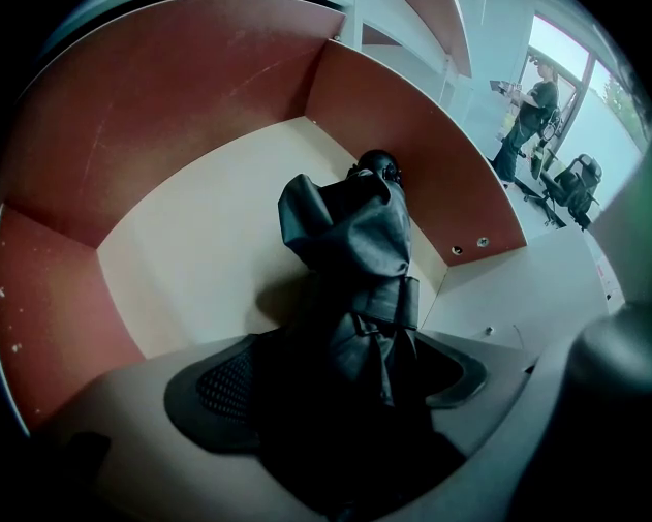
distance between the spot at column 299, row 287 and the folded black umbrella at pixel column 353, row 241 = 2.3 inches
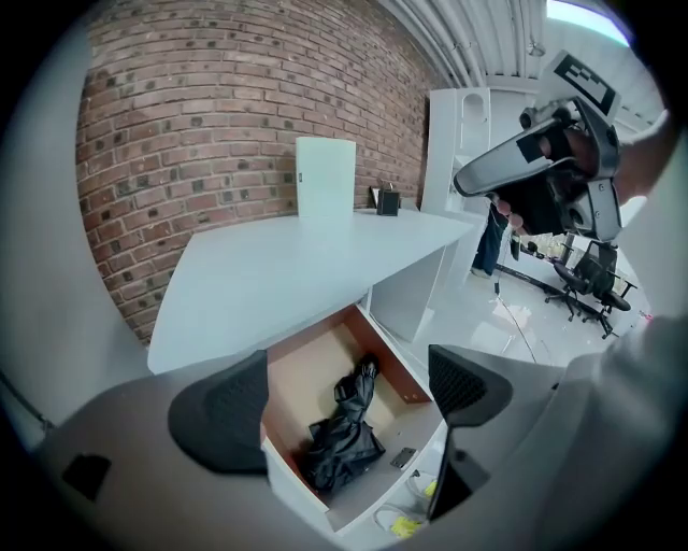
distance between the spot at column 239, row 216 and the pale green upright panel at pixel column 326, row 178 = 15.2 inches
